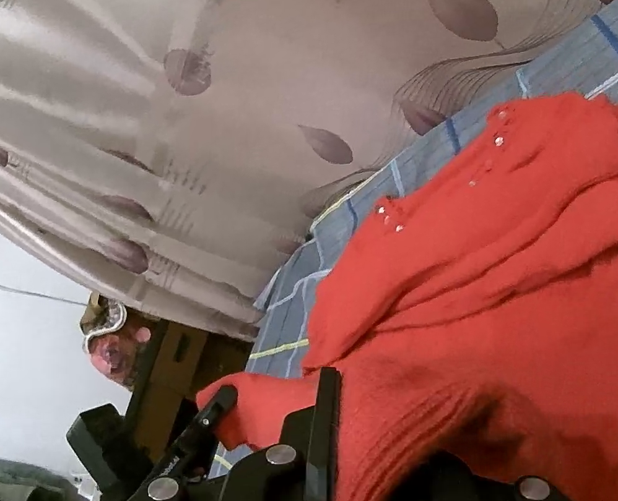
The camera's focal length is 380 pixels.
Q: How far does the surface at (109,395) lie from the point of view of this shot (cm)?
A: 143.2 cm
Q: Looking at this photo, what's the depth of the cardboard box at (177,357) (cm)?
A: 120.4 cm
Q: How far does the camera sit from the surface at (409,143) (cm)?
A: 47.5 cm
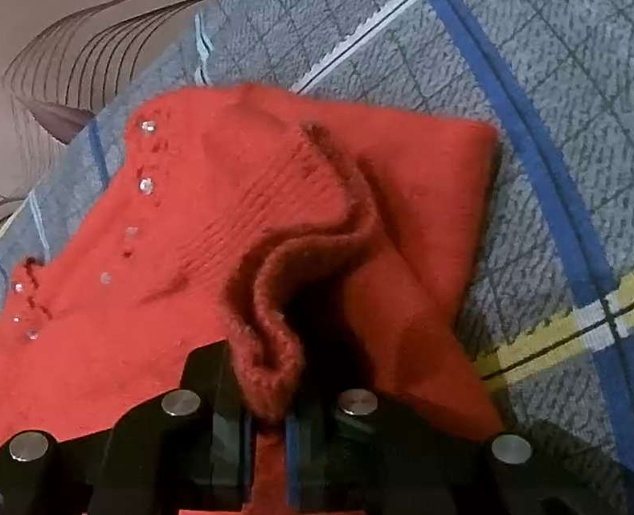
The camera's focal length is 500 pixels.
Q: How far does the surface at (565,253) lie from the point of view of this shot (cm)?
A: 8.9 cm
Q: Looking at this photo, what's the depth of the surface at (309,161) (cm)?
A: 10.8 cm
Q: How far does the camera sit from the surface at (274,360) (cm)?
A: 9.4 cm
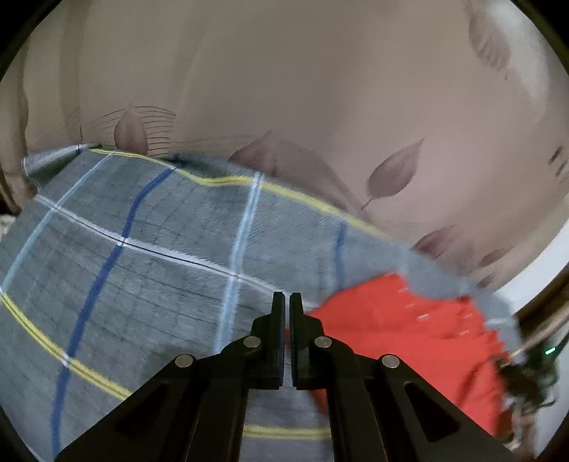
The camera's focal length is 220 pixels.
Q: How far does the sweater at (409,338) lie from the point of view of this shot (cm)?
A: 18.2 cm
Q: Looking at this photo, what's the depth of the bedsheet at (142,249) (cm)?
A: 14.5 cm
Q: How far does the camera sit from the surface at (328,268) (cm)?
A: 20.9 cm
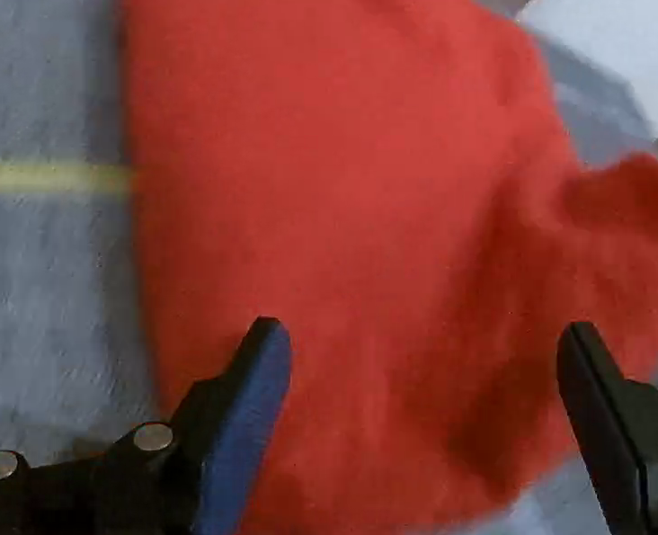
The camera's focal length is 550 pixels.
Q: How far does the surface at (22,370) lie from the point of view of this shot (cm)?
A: 13.7 cm
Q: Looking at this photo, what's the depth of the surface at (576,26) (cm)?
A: 49.0 cm
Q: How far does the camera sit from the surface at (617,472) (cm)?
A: 7.5 cm
